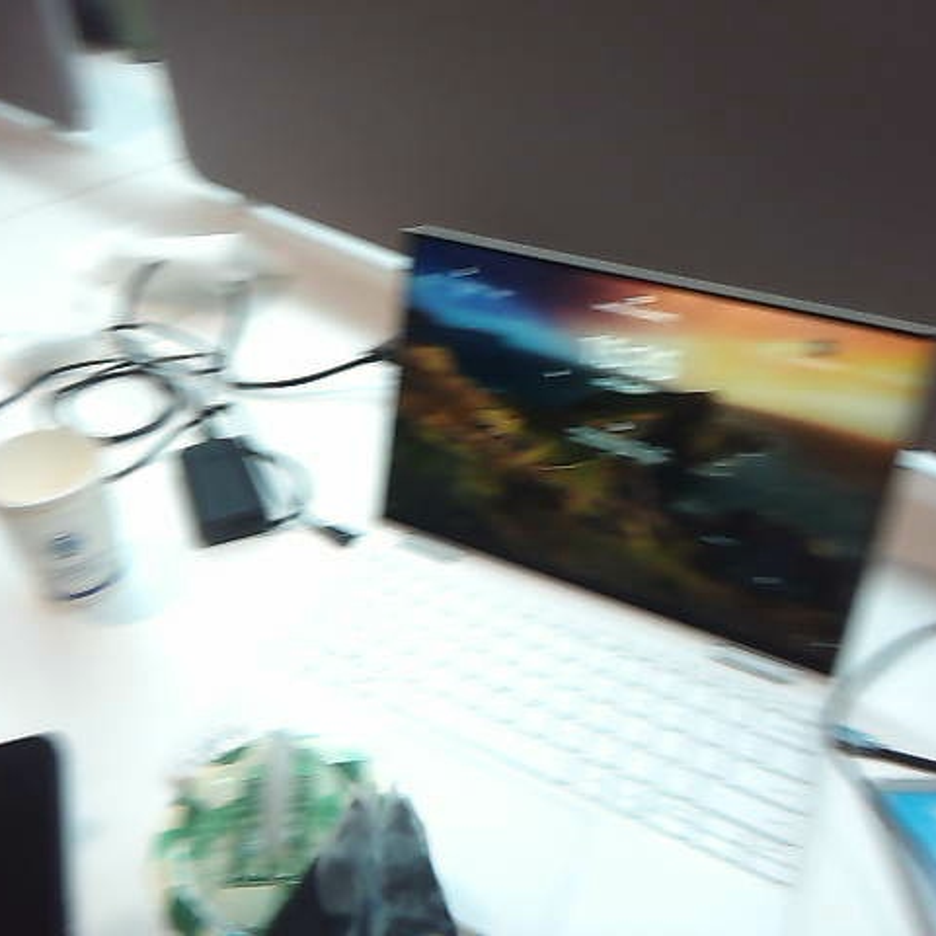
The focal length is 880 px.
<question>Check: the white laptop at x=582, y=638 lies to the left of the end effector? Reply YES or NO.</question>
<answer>NO</answer>
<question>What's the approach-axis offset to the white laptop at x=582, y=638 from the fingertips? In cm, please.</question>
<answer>32.3 centimetres</answer>
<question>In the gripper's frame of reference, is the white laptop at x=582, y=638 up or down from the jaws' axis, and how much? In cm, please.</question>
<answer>27.1 centimetres down</answer>
